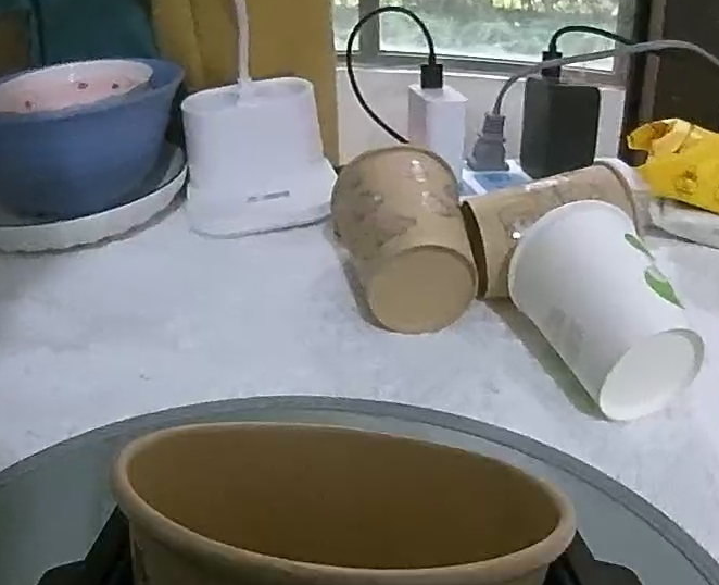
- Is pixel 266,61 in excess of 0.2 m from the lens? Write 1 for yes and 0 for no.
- 1
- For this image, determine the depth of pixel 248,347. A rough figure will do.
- The range from the camera to pixel 248,347 is 0.31 m.
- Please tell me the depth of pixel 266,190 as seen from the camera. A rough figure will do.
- Pixel 266,190 appears at a camera distance of 0.44 m.
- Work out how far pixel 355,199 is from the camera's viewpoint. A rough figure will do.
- The range from the camera to pixel 355,199 is 0.34 m.
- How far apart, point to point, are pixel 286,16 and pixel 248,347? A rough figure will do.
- Going straight from pixel 286,16 to pixel 248,347 covers 0.24 m.
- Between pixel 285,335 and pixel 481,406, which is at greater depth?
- From the camera's viewpoint, the farther of pixel 285,335 and pixel 481,406 is pixel 285,335.
